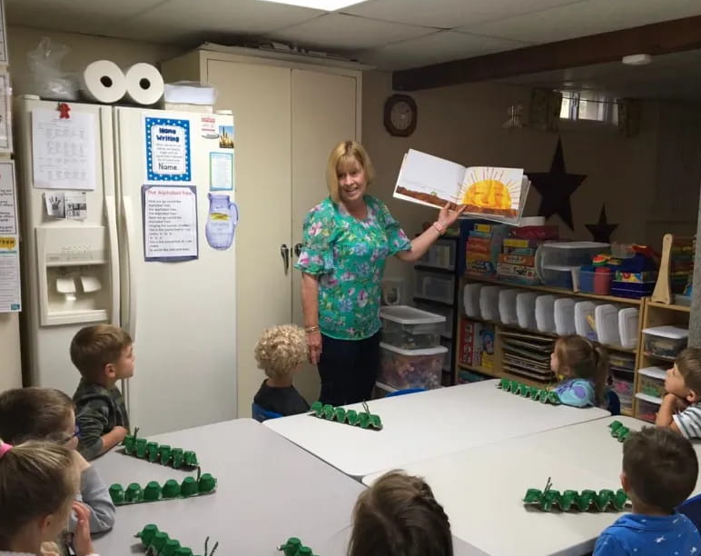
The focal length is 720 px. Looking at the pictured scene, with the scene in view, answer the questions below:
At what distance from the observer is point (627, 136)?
588cm

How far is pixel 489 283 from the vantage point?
14.2 feet

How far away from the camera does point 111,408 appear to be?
2.21m

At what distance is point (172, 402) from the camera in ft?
11.1

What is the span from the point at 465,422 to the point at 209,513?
1063 millimetres

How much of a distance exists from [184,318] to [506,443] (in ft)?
5.54

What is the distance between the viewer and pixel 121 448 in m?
2.17

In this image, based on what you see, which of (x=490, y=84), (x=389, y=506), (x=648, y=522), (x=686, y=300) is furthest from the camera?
(x=490, y=84)

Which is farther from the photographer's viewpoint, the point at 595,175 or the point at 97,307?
the point at 595,175

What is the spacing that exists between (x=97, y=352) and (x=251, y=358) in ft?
5.53

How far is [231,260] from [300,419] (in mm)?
1194

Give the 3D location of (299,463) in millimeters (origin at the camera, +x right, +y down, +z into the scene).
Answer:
(-148, 535, 2058)

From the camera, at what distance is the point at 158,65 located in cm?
390

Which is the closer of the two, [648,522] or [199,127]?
[648,522]

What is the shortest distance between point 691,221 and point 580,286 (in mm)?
3207

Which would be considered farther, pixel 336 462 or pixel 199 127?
pixel 199 127

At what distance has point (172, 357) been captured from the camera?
131 inches

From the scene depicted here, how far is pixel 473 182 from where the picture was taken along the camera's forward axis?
11.1 ft

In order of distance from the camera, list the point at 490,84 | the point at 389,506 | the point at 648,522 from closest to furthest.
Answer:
the point at 389,506, the point at 648,522, the point at 490,84

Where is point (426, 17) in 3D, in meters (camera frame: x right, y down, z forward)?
(0.33, -1.14, 3.19)

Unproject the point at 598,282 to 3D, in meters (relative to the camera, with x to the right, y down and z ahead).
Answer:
(1.26, 0.02, 3.65)

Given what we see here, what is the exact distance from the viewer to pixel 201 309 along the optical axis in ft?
11.1

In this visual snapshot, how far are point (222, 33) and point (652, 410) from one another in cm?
279
